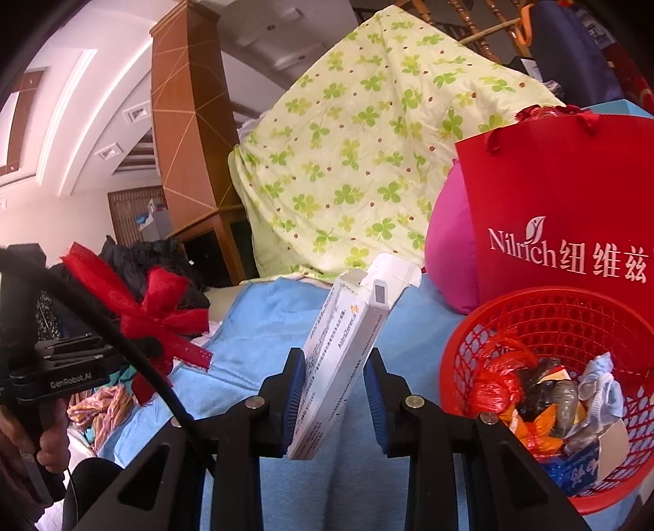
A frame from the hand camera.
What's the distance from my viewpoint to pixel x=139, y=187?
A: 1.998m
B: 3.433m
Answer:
B
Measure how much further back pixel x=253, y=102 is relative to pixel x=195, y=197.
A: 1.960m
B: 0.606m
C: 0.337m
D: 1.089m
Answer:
A
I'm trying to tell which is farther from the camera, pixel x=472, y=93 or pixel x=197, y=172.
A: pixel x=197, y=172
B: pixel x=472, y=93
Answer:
A
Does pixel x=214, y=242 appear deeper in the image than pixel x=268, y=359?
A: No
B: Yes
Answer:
B
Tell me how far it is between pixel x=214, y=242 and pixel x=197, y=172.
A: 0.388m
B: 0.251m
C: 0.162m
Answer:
A
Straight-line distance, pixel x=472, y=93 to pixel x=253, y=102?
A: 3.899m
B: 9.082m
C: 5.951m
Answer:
A
